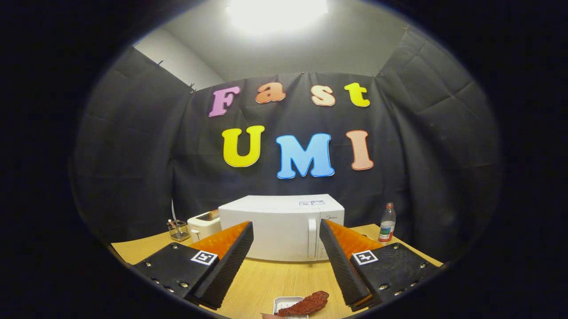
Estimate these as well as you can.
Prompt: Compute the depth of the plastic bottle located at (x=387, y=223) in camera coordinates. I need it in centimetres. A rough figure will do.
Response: 40 centimetres.

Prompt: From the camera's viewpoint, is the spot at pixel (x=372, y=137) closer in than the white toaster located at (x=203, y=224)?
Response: No.

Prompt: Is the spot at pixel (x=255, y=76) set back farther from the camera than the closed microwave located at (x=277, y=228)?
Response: Yes.

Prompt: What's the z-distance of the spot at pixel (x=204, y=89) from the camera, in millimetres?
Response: 1055 millimetres.

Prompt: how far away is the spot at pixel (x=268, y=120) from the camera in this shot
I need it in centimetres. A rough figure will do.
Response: 94 centimetres.

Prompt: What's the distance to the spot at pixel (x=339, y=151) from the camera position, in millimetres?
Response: 860 millimetres.

